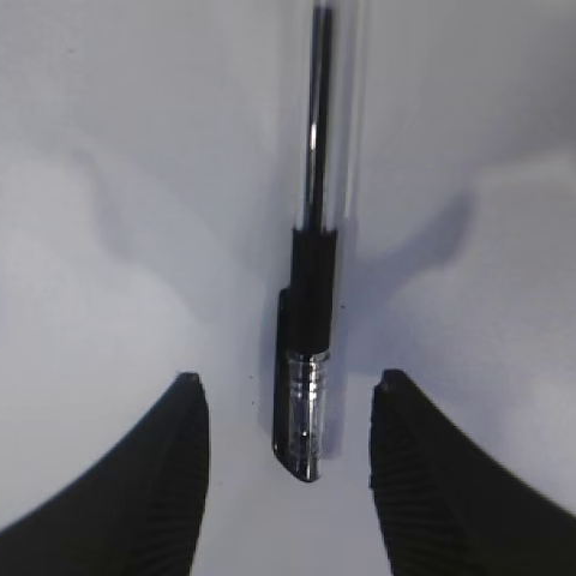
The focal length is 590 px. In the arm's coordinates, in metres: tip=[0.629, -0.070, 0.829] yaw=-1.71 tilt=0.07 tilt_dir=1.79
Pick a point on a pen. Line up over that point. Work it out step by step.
Pen: pixel (312, 301)
Spot straight below the gripper: (291, 333)
Error right in the picture ≈ 0.005 m
Error up in the picture ≈ 0.008 m
Picture right, in the arm's axes = (cos(yaw), sin(yaw)) = (cos(-1.71), sin(-1.71)) = (-0.139, -0.990)
Picture up, in the arm's axes = (-sin(yaw), cos(yaw)) = (0.990, -0.139)
Move = error right * picture right + error up * picture up = 0.005 * (-0.139, -0.990) + 0.008 * (0.990, -0.139) = (0.007, -0.006) m
New position = tip + move = (0.629, -0.070) + (0.007, -0.006) = (0.636, -0.076) m
Distance to move = sqrt(0.007^2 + (-0.006)^2) = 0.009 m
Already lined up (within 0.02 m)? 0.009 < 0.02, so yes
